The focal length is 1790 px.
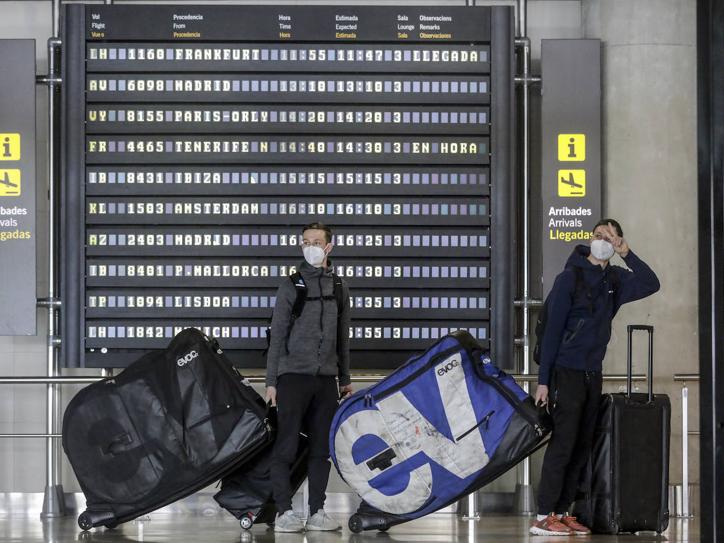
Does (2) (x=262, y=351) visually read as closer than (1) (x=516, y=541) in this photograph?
No

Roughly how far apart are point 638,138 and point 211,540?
4.51m

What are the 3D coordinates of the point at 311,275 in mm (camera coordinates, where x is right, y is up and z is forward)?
(-317, -24, 11265)

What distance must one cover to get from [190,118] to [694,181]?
147 inches

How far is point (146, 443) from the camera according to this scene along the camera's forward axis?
10.9m

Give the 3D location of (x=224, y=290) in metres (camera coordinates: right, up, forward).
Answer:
(-0.97, -0.13, 12.65)

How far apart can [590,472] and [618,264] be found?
8.01 feet

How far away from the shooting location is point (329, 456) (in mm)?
11359

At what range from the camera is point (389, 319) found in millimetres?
12688

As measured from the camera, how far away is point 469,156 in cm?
1279

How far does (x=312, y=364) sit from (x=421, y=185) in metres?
2.21

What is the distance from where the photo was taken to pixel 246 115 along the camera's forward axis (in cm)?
1269

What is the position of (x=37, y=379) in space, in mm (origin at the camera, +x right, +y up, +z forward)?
(-2225, -737, 12261)

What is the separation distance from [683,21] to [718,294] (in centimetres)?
698

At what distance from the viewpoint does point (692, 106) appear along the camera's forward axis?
13.2 m

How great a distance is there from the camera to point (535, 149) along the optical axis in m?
13.6

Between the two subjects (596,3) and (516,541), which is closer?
(516,541)

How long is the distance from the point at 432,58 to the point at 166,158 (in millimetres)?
2026

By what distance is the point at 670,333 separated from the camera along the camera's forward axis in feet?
42.8

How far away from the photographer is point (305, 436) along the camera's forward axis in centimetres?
1169

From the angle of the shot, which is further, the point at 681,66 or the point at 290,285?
the point at 681,66
